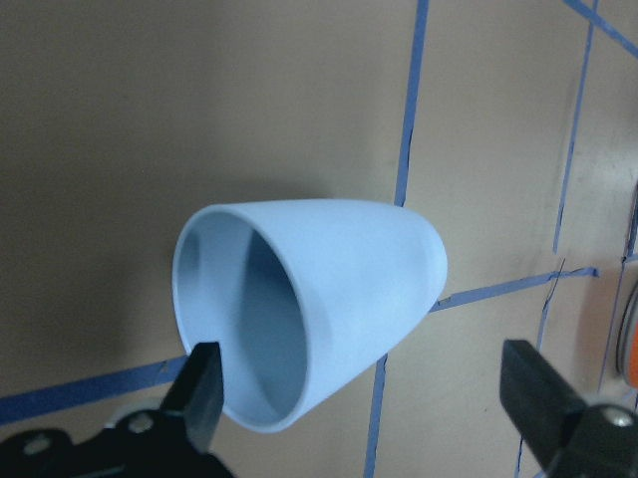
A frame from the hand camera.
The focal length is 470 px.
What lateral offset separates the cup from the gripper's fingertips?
1.7 centimeters to the left.
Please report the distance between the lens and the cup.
Roughly 14.1 centimeters.
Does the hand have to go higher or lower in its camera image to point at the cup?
Up.
